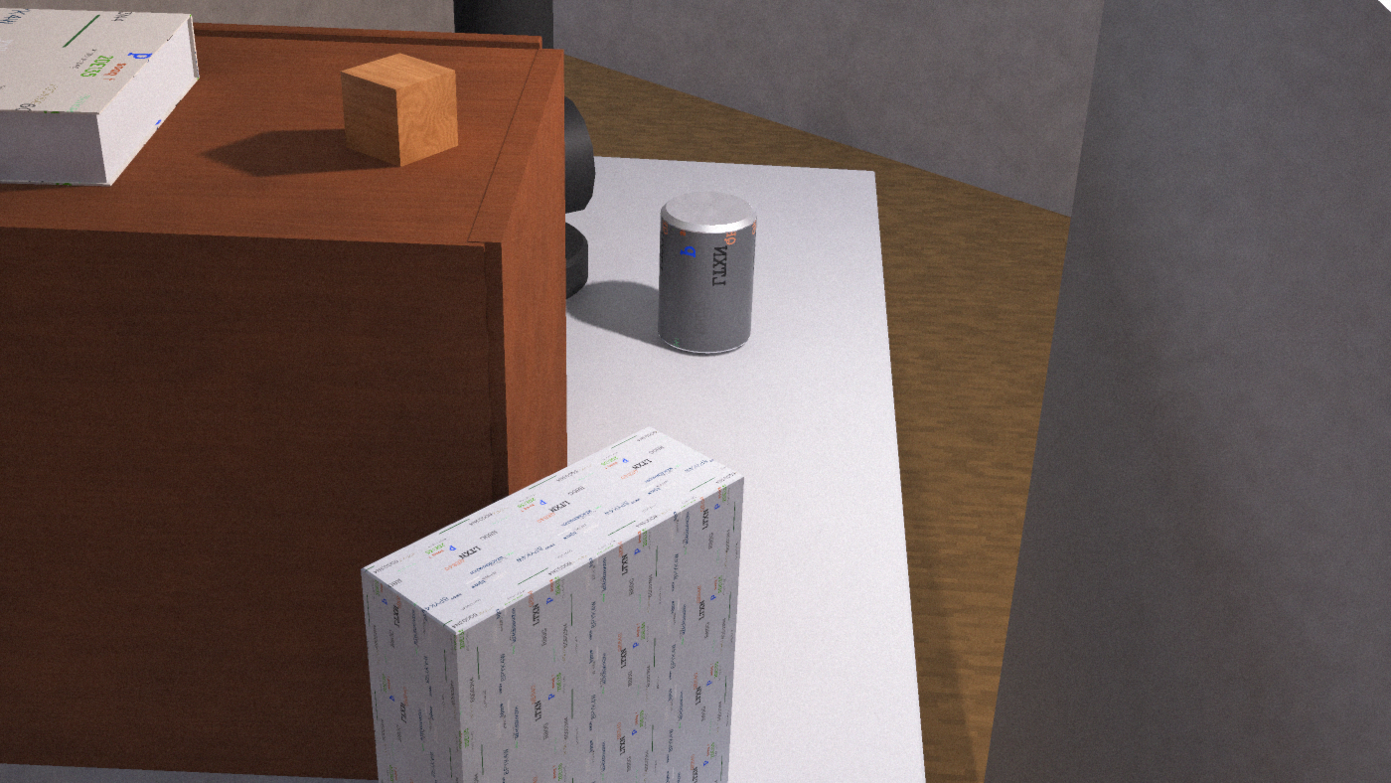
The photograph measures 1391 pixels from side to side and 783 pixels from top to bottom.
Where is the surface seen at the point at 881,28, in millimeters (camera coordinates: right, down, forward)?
(453, -884, 4011)

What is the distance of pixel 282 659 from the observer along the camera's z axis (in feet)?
2.71

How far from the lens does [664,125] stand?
429.2 cm

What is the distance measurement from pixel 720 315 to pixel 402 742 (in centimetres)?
62.0

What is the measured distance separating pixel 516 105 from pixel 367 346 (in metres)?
0.19

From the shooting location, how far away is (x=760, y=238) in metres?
1.48

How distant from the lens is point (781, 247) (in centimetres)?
146.8

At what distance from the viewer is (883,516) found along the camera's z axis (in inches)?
43.14

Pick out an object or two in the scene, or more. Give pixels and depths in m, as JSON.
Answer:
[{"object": "cube", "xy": [399, 108], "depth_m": 0.774}]

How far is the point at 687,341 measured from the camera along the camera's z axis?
127.9 centimetres

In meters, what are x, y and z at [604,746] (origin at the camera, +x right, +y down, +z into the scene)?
(-0.041, 0.160, 0.742)

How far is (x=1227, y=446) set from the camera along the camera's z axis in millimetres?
1058

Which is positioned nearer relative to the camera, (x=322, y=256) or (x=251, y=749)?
(x=322, y=256)

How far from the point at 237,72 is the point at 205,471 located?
0.25 metres

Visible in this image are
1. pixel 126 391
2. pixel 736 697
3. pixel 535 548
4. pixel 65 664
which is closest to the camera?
pixel 535 548

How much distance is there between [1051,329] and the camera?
3.33 m

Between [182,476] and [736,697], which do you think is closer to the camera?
[182,476]

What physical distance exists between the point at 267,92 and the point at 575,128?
0.47 m
